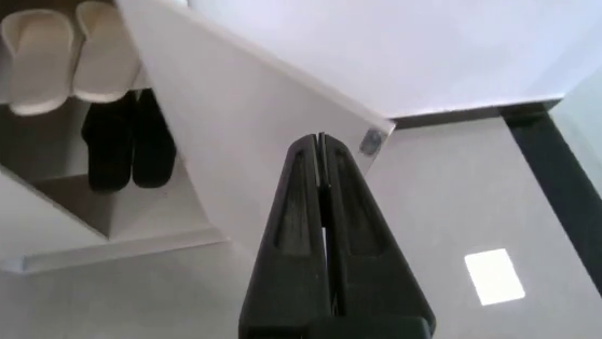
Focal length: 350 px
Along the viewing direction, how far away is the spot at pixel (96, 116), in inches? 24.4 in
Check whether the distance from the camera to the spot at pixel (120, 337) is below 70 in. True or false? true
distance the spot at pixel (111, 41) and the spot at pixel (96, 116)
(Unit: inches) 8.2 in
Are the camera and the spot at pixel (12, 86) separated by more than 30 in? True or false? false
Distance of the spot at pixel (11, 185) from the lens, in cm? 52.0 cm
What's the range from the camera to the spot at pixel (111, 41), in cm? 46.0 cm
